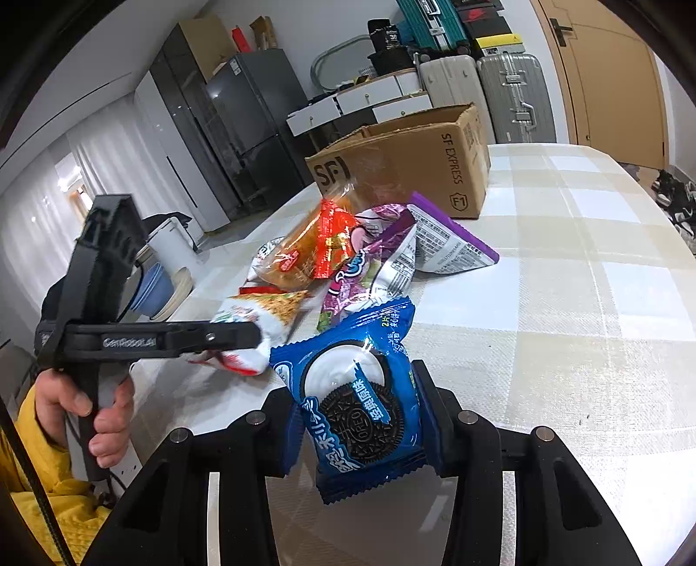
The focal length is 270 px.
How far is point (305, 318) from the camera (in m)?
0.229
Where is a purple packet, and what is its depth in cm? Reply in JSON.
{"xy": [446, 248], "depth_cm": 17.7}
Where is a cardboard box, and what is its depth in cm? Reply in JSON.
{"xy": [433, 152], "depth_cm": 21.2}
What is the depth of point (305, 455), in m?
0.136
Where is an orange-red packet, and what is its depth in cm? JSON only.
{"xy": [337, 224], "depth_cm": 20.3}
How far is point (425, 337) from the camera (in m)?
0.168
